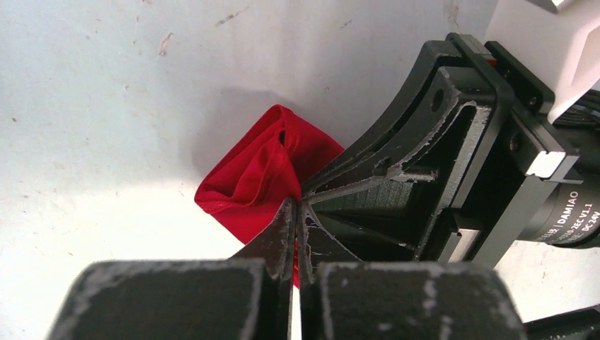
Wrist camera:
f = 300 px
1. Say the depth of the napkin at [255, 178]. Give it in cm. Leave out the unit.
15
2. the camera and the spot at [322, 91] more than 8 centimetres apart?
Yes.
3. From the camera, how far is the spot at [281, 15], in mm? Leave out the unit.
147
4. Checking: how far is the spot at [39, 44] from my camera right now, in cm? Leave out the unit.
13
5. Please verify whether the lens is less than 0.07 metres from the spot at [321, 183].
No.
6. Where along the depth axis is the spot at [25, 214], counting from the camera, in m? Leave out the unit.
0.15
